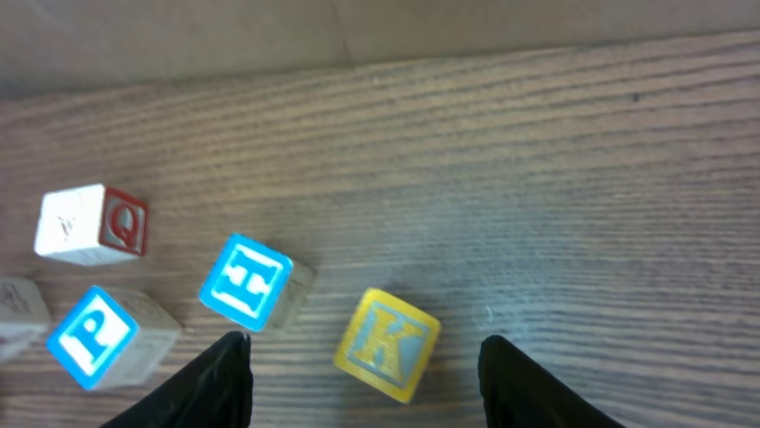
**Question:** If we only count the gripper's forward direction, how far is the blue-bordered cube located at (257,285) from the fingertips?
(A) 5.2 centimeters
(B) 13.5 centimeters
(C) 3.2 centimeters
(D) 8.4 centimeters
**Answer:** A

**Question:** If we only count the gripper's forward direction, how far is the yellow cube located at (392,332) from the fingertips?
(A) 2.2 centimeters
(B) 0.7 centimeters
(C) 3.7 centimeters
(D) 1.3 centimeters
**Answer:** C

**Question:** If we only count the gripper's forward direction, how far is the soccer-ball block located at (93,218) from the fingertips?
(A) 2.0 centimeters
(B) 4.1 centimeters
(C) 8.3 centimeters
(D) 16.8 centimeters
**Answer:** C

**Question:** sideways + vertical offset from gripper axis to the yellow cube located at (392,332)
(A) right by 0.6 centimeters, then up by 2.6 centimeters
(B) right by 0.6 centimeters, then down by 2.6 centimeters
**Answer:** B

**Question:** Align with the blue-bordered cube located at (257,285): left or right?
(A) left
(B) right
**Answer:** A

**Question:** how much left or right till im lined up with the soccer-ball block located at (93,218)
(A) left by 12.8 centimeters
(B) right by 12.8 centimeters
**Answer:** A

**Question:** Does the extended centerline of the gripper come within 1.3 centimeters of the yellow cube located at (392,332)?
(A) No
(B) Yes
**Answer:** A

